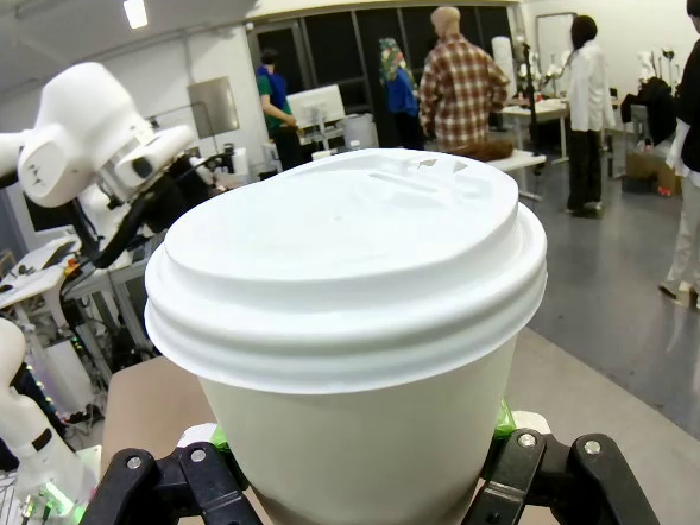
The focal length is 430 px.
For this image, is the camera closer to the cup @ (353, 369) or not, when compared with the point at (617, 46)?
yes

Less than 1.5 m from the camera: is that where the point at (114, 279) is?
no

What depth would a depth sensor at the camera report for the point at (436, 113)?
around 2.48 m

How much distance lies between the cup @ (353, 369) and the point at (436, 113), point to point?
around 2.64 m

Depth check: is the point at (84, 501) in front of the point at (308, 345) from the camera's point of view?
no

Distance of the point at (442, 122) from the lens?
around 2.47 m

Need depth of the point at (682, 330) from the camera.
around 1.85 m

